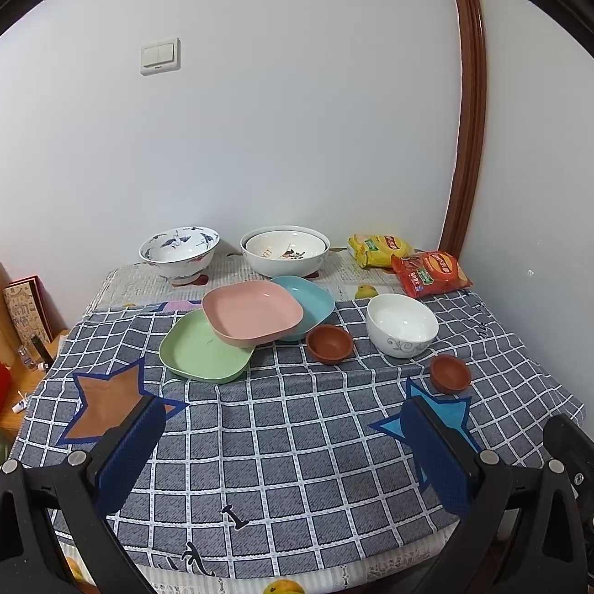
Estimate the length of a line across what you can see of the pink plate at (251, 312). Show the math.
Actual size ≈ 14.1 cm
Edges: (210, 323), (296, 301)
Size in the image = √((296 − 210)² + (323 − 301)²) = 89 px
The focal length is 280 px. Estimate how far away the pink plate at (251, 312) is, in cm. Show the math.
Distance from the camera = focal length × actual size ÷ size in the image = 280 × 14.1 ÷ 89 = 44.4 cm
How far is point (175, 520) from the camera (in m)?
0.225
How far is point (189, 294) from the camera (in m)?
0.554
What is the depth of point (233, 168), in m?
0.584
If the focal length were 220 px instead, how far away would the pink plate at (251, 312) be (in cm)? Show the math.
Distance from the camera = focal length × actual size ÷ size in the image = 220 × 14.1 ÷ 89 = 34.9 cm
